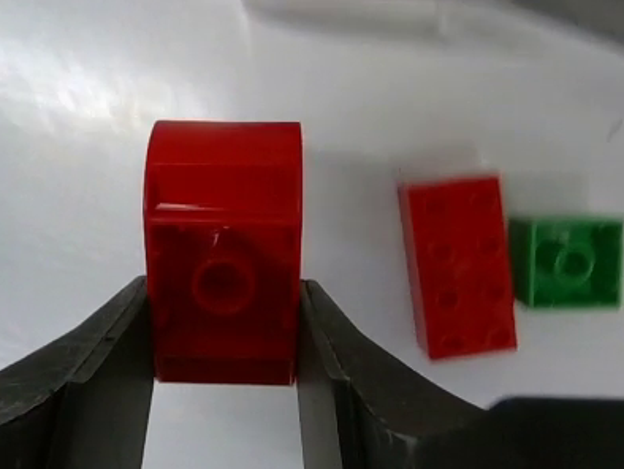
1. Using column numbers that increase to the right, is the column of the square lime brick near 564,257 the bigger number compared with the red lego near 224,183?
yes
2. Pulled directly away from the camera, would the red lego near 224,183 lead the way ahead of the square lime brick near 564,257?
no
3. Would the square lime brick near 564,257 lead if the square lime brick near 564,257 and the red lego near 224,183 got reeled in toward the camera together?
no
4. Would it be a mistake to describe the square lime brick near 564,257 as being to the right of the red lego near 224,183 in this photo?
no
5. In a top-to-bottom list of what's in the photo, would the red lego near 224,183 be placed ahead of the square lime brick near 564,257?
yes
